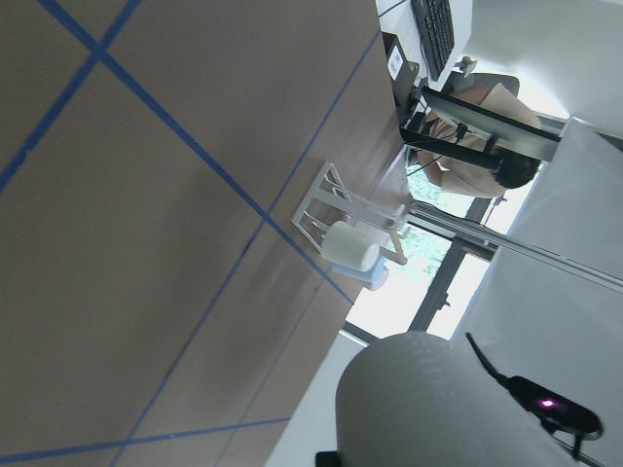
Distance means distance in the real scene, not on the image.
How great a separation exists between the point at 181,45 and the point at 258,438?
0.997 metres

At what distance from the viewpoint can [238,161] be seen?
0.607m

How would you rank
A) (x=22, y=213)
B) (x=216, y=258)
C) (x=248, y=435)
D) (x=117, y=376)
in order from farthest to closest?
(x=248, y=435) > (x=216, y=258) > (x=117, y=376) > (x=22, y=213)

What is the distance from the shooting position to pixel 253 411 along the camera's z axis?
104.4 cm

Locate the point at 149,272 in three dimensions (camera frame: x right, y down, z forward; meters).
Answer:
(-0.195, 0.044, 0.543)

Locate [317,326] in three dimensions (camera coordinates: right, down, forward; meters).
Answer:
(0.015, 0.239, 1.196)

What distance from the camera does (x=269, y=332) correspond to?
936 mm

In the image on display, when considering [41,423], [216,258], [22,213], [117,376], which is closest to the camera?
[22,213]

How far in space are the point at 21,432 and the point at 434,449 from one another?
1.639ft

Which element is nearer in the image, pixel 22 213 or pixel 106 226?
pixel 22 213

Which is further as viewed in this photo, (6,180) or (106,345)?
(106,345)

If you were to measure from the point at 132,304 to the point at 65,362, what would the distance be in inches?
3.64

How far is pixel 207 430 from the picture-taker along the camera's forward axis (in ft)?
2.878

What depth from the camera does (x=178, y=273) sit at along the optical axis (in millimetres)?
592

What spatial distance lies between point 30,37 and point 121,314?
1.023ft

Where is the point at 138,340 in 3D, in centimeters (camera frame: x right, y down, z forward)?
(-22.0, 13.2, 57.6)

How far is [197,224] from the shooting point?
1.923ft

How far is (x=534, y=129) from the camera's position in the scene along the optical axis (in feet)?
3.112

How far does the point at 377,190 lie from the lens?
3.822 ft

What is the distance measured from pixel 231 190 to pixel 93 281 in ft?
0.713

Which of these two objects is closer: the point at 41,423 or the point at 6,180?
the point at 6,180

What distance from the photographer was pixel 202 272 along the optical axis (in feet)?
2.098

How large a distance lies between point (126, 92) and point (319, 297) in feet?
2.534
